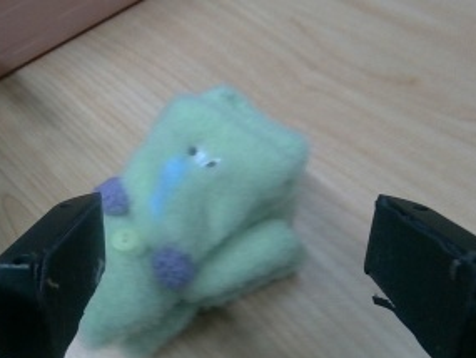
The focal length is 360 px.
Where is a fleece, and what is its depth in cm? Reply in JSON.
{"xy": [206, 218], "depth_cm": 14.2}
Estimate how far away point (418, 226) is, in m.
0.078
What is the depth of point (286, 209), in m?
0.159
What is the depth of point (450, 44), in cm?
23.4
